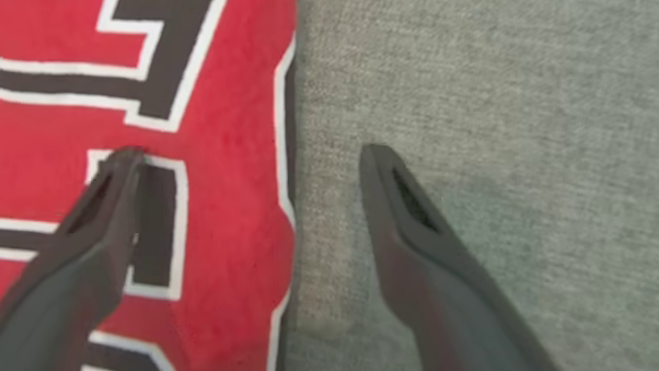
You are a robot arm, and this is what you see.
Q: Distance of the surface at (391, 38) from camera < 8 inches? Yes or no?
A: Yes
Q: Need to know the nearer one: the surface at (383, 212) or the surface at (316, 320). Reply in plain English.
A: The surface at (383, 212) sits closer.
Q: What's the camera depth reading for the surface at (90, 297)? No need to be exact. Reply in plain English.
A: Estimated at 3 inches.
